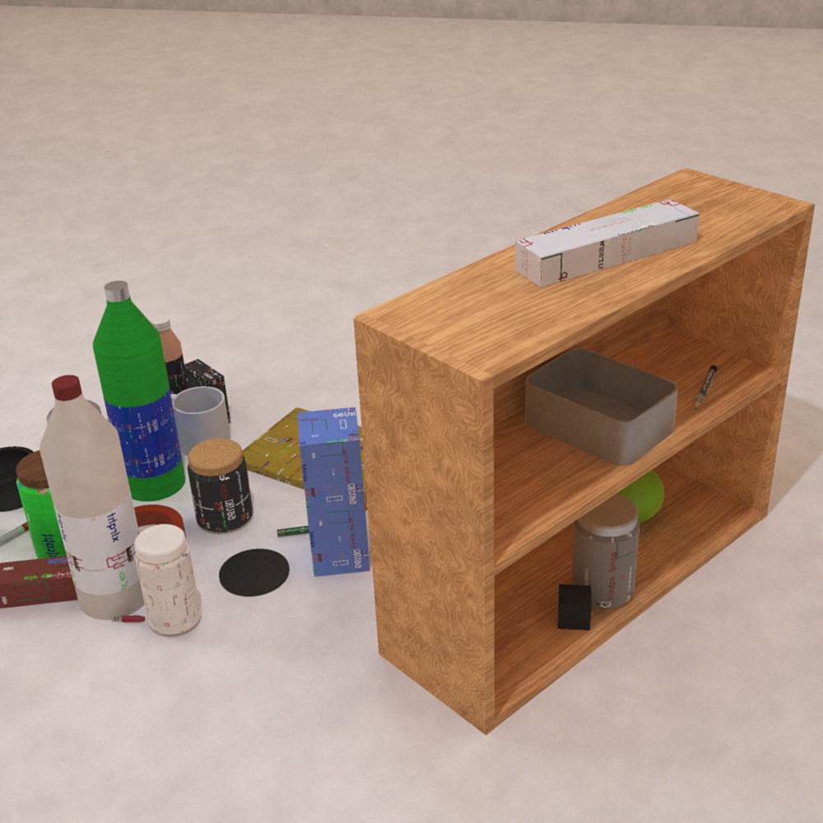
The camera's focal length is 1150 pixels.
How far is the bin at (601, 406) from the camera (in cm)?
128.4
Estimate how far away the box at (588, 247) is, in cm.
123.5
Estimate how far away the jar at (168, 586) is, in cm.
139.0
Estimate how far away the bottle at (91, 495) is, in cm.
128.4
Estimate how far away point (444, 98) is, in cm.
310.8
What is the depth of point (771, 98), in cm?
299.5
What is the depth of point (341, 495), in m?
1.394
